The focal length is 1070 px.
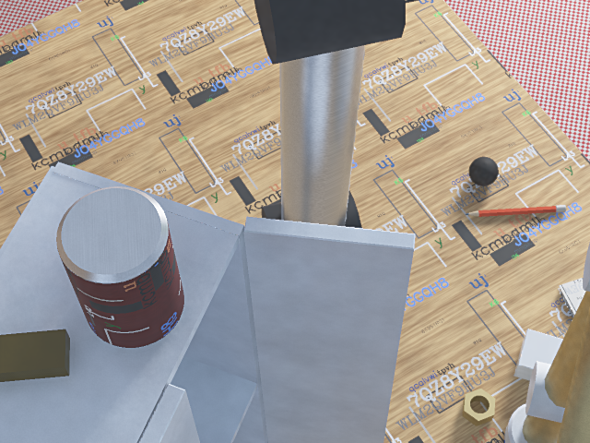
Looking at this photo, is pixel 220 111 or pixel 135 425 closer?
pixel 135 425

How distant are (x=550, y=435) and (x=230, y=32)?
820mm

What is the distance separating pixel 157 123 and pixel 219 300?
28.89 inches

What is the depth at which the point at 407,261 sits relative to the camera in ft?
2.756

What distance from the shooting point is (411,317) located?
1459 mm

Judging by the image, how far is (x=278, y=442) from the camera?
49.00 inches

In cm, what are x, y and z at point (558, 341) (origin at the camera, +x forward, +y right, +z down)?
(139.6, 34.2, 15.5)

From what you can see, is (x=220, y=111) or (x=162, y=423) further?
(x=220, y=111)

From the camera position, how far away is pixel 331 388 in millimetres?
1082

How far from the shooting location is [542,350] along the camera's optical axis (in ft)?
4.561

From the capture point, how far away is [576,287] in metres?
1.467

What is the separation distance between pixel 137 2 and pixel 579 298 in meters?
0.848

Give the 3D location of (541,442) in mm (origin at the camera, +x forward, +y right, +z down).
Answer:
(1304, 299, 268)

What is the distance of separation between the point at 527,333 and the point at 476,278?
4.77 inches

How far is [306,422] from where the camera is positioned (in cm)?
117.5

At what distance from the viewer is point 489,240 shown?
4.982ft

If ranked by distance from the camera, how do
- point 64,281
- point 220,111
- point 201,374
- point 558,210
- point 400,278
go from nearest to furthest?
point 64,281, point 400,278, point 201,374, point 558,210, point 220,111
